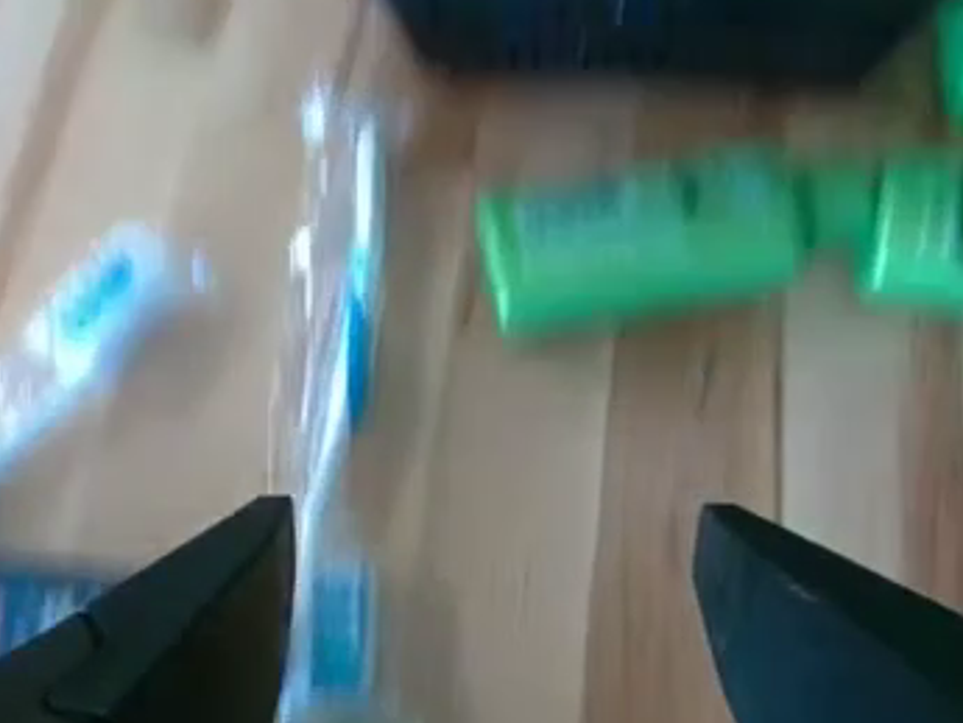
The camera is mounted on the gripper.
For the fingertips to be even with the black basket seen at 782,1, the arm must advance 14.3 cm.
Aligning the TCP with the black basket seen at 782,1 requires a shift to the right.
